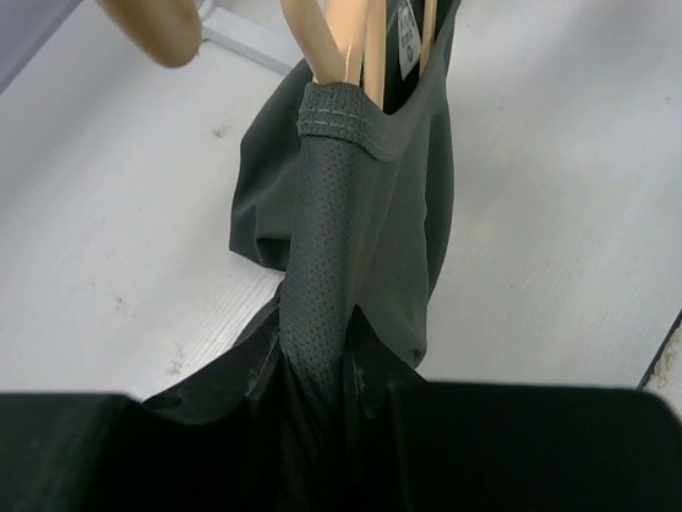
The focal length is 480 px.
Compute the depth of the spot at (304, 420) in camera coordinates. 3.8 inches
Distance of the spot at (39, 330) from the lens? 17.9 inches
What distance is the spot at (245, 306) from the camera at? 17.2 inches
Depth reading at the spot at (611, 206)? 16.5 inches
